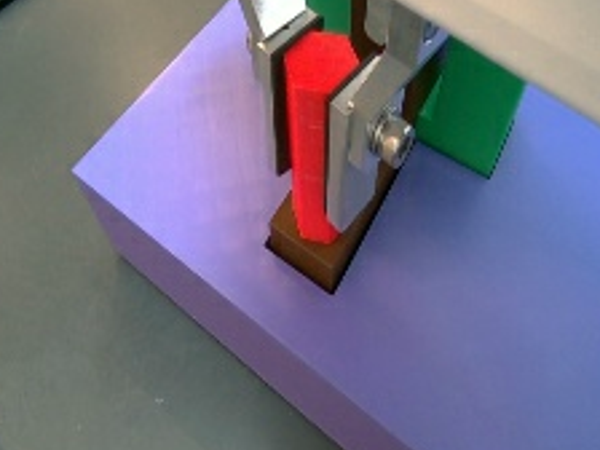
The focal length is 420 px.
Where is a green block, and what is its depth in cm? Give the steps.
Position in the image: (467, 116)
Endpoints: (431, 92), (511, 124)
Apparent size = √((511 − 431)² + (124 − 92)²) = 86 px
Real size ≈ 3.3 cm
Distance from the camera = focal length × real size ÷ apparent size = 420 × 3.3 ÷ 86 = 16.1 cm
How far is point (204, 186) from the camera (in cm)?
18.8
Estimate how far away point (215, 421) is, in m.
0.20
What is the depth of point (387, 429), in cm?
14.1
